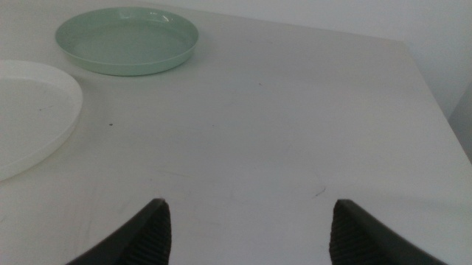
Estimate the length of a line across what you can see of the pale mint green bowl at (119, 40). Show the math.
True span ≈ 18.0 cm
Edges: (57, 41), (196, 41)
Span in the image = 196 - 57 = 139 px
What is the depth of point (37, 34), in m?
0.47
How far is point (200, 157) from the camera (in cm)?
31.4
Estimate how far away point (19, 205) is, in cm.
25.4
